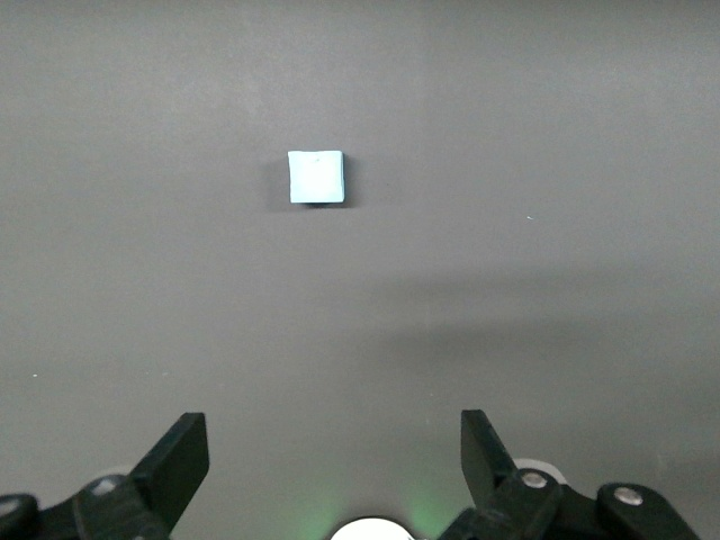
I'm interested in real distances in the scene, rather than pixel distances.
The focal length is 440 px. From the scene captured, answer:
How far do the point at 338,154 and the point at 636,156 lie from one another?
38.3 centimetres

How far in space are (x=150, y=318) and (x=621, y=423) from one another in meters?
0.703

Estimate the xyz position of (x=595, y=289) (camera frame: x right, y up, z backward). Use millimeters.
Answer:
(320, -20, -598)

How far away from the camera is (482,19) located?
51.6cm

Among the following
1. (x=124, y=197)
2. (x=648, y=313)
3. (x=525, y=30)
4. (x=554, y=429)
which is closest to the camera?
(x=525, y=30)

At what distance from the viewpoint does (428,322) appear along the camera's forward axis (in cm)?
60.7

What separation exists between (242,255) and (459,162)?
1.013ft

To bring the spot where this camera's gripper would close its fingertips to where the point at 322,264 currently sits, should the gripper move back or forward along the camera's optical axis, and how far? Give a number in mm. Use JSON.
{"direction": "forward", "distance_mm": 422}

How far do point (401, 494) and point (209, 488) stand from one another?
0.969 ft

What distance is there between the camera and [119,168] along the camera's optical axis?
1.813ft

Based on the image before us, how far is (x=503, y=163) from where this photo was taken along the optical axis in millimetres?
557

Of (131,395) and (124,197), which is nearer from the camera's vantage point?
(124,197)

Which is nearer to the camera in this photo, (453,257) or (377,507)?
(453,257)

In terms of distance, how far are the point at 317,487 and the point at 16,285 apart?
0.516 meters

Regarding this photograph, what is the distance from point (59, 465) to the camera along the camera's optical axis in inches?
25.75

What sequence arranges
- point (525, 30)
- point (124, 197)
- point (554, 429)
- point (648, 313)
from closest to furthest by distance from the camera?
point (525, 30)
point (124, 197)
point (648, 313)
point (554, 429)

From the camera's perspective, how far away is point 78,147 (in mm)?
546

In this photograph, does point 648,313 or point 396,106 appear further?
point 648,313

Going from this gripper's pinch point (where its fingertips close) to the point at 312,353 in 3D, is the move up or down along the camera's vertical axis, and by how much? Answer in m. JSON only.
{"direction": "down", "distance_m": 0.049}

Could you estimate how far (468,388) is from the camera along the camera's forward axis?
2.072 ft

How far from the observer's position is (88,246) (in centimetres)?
57.6

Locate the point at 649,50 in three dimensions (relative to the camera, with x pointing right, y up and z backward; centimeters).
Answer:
(34.8, 27.4, -52.6)

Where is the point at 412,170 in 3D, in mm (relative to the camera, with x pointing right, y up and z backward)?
(62, 134, -558)

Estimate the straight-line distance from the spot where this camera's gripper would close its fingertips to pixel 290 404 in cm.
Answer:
49.6

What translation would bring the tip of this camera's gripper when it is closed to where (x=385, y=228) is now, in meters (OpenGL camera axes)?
(0.039, 0.123, -0.411)

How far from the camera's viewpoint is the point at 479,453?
12.6 cm

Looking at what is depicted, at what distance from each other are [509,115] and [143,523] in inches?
22.31
